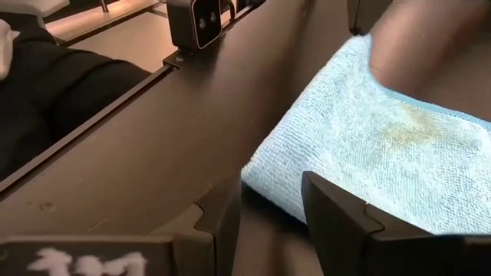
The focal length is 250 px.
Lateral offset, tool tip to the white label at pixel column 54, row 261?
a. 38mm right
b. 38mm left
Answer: b
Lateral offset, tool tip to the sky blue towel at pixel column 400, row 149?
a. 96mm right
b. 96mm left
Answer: a
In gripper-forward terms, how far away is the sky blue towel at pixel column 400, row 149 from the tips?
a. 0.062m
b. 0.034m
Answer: a
